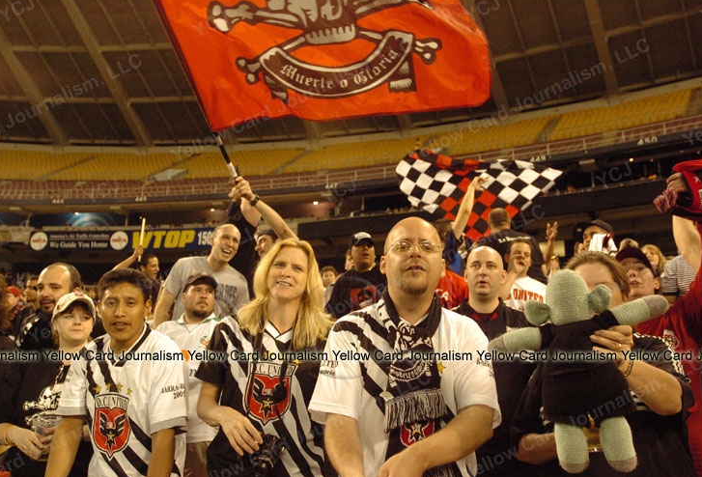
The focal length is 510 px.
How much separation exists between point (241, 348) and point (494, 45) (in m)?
17.5

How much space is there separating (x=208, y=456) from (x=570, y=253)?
16.7 m

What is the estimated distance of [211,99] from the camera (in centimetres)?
421

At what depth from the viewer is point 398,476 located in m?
1.65

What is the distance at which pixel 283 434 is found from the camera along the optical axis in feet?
7.61

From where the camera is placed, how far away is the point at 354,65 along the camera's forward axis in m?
4.42

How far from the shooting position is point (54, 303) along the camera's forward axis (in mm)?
3743

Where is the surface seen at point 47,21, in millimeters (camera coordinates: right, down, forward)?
(-11032, -7888, 18557)

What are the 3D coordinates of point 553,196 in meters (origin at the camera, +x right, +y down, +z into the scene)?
(5.96, -1.24, 15.00)

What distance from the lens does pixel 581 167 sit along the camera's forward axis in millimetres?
16161

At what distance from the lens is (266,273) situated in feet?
8.87

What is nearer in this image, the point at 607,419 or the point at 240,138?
the point at 607,419

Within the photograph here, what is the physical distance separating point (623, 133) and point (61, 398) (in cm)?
1725

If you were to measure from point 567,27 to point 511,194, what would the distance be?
1322cm

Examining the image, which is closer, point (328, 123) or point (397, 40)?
point (397, 40)

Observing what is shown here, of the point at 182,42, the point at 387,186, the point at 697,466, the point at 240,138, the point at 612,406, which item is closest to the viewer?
the point at 612,406

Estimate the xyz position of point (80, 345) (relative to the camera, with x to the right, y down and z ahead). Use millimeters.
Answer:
(-1584, 625, 2991)

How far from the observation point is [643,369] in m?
1.69

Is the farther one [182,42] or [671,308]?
[182,42]

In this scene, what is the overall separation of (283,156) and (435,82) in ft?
61.3

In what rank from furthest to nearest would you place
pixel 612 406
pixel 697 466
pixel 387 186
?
pixel 387 186 > pixel 697 466 > pixel 612 406

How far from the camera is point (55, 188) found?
71.8ft

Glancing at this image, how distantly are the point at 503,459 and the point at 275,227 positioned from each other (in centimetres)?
239
